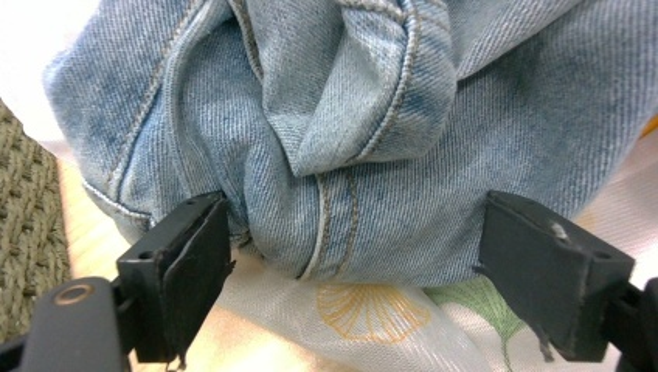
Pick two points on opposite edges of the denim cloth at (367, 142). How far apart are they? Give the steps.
Actual size ≈ 14.1 cm
Edge pixels: (70, 142), (632, 142)
Size in the image = 632 - 70 = 562 px
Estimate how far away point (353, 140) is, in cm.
7.2
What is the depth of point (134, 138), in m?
0.076
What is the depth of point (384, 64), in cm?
7.6
